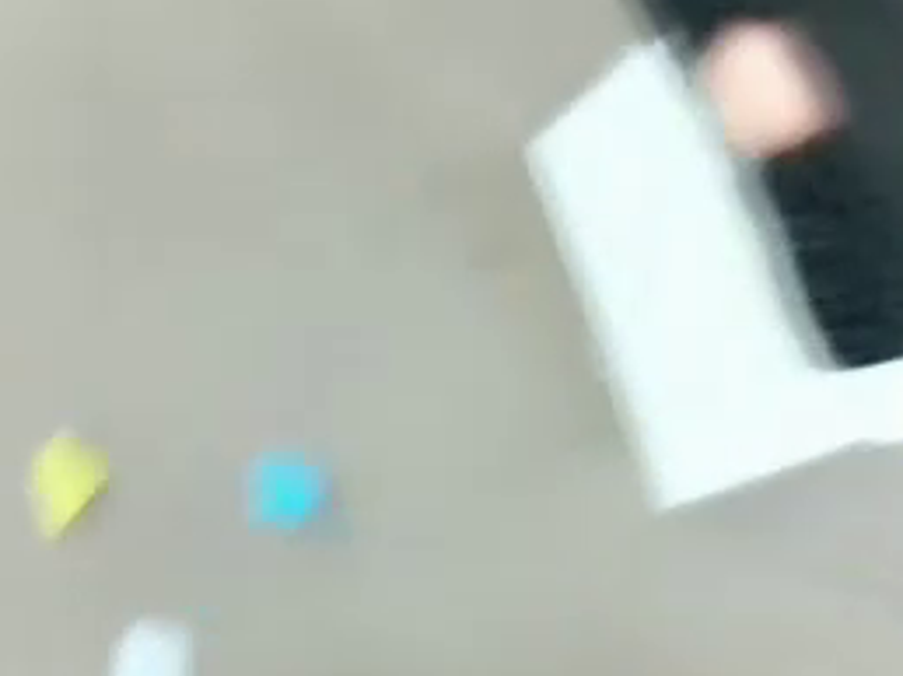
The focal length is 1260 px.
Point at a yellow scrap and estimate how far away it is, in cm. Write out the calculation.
Pixel: (64, 481)
Opposite edges: (32, 513), (97, 449)
Span in the image = √((97 − 32)² + (513 − 449)²) = 91 px
Actual span ≈ 2.7 cm
Distance from the camera = focal length × actual span ÷ span in the image = 1260 × 2.7 ÷ 91 = 37.4 cm
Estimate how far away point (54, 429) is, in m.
0.363
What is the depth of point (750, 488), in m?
0.310
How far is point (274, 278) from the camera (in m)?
0.345
